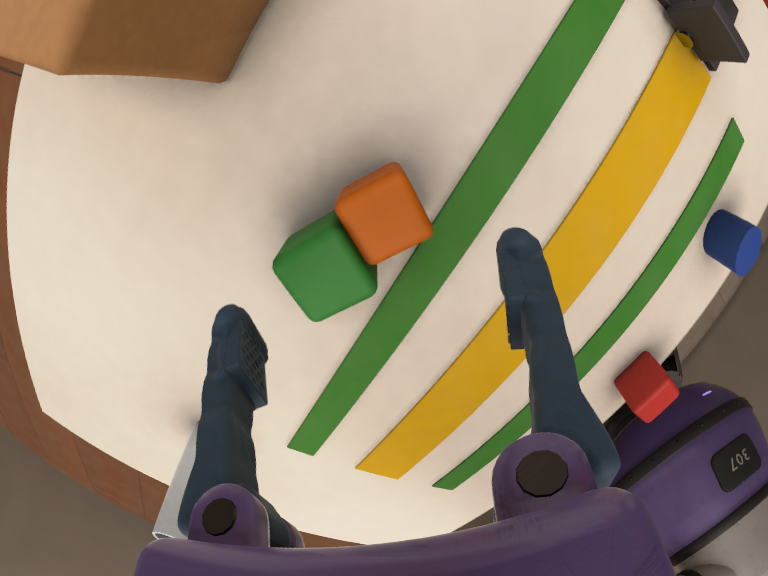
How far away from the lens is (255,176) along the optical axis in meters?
0.19

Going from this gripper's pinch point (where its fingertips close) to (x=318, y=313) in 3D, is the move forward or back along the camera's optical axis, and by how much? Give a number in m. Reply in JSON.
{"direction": "forward", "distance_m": 0.049}

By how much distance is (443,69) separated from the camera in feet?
0.54

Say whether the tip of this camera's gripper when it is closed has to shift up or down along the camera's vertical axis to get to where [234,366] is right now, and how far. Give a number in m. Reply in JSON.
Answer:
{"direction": "down", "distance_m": 0.022}

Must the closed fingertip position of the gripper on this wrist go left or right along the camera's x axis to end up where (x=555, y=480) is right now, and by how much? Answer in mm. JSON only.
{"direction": "right", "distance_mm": 33}

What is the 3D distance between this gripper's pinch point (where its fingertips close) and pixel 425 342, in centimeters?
12.9

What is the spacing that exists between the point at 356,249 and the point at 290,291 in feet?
0.14

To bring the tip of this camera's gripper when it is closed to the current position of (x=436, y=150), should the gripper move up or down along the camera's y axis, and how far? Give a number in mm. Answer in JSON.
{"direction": "up", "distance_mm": 83}

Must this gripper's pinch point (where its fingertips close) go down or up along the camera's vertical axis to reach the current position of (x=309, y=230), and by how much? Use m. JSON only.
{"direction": "up", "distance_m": 0.035}

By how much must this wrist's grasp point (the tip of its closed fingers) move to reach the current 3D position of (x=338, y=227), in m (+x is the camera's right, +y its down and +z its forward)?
(-0.018, -0.033, 0.032)

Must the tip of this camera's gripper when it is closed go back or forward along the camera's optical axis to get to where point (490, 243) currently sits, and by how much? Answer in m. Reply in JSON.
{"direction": "forward", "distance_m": 0.081}

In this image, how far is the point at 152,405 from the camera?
0.950 ft

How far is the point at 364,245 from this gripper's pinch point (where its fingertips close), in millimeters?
44

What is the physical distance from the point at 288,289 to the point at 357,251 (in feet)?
0.14

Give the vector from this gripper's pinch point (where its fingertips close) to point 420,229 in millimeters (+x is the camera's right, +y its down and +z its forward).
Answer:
(23, -32, 33)

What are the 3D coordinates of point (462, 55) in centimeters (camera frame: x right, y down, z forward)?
(4.4, -13.2, 15.9)

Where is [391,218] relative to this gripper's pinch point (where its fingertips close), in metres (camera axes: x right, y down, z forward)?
(0.008, -0.037, 0.030)

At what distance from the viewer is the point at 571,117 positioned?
0.17 m

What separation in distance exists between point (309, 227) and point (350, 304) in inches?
2.00

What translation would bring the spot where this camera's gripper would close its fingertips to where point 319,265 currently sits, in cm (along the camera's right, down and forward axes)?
(-2.8, -1.4, 3.6)
